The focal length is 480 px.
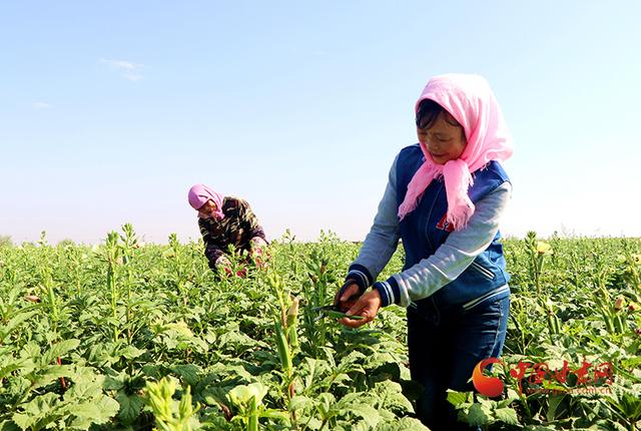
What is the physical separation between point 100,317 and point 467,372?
213cm

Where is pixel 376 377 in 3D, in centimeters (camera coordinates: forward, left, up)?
(222, -26, -74)

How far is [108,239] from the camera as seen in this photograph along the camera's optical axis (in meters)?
2.75

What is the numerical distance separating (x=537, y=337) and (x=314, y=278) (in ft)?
5.10

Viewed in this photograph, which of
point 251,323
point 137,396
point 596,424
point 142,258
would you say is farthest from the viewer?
point 142,258

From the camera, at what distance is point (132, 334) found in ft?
9.14

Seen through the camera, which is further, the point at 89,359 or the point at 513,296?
the point at 513,296

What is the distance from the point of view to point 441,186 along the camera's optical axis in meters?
2.32

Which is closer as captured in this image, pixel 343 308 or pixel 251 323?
pixel 343 308

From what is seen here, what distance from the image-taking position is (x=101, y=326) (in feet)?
10.4

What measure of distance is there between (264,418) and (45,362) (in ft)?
3.24

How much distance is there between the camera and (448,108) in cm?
205

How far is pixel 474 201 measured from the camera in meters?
2.21

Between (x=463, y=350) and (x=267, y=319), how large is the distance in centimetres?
148

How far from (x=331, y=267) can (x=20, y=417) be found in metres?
1.50

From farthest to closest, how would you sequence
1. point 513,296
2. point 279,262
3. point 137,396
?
point 279,262
point 513,296
point 137,396

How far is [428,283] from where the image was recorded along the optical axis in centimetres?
207

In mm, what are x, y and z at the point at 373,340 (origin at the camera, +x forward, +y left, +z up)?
(2260, -245, -582)

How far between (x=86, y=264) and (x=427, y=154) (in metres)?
7.05

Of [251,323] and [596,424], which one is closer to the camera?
[596,424]

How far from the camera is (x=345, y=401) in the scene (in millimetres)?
1736

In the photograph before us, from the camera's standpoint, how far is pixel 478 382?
2205mm

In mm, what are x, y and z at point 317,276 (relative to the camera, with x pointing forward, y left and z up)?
(2232, 12, -279)
